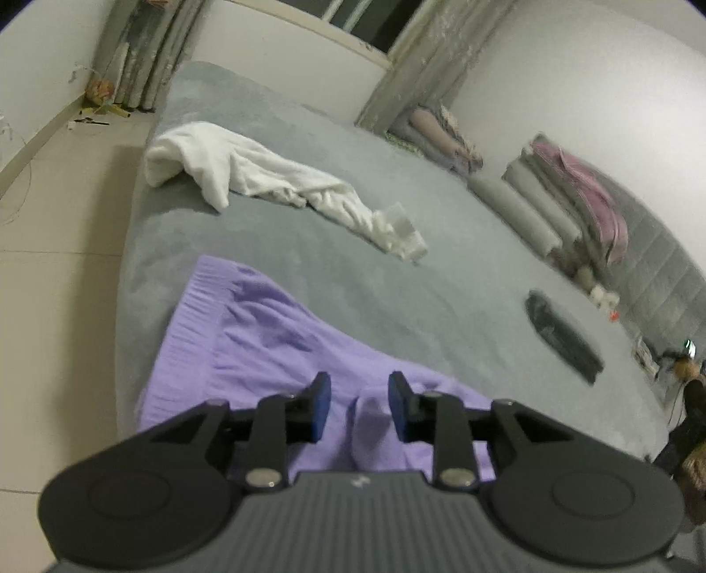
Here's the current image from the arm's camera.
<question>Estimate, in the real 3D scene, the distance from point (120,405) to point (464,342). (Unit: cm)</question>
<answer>31.5 cm</answer>
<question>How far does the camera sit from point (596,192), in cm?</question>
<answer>Roughly 119.1 cm.</answer>
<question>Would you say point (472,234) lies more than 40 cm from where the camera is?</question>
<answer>yep</answer>
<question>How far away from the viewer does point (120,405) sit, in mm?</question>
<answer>Roughly 140 mm.</answer>
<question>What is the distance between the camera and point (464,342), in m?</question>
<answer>0.338 m.</answer>
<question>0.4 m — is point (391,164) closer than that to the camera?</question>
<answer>nope</answer>
